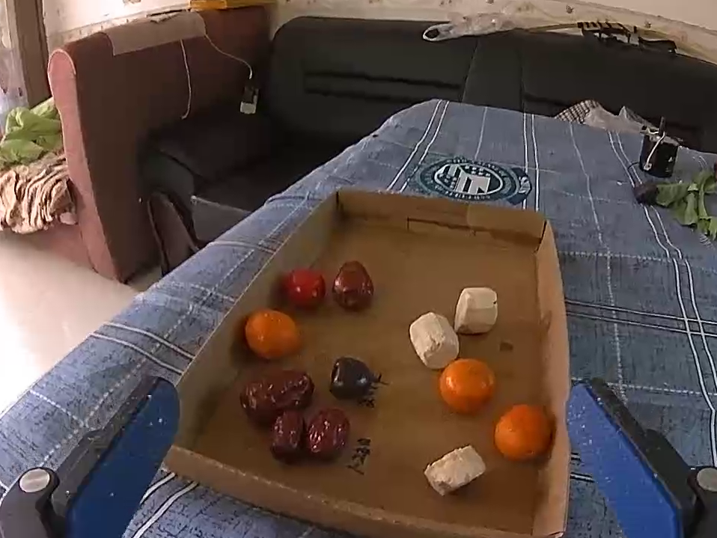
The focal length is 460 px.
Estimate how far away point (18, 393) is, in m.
1.08
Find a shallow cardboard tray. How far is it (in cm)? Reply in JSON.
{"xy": [552, 333], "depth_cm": 28.8}
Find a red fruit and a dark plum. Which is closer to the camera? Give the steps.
Red fruit: at (303, 286), depth ~ 32.8 cm
Dark plum: at (352, 378), depth ~ 26.1 cm
Compare the depths: 26.1 < 32.8
Closer to the camera: dark plum
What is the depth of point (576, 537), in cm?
18.2
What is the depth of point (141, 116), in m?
1.39
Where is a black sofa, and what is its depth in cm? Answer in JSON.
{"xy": [451, 79], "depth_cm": 144.0}
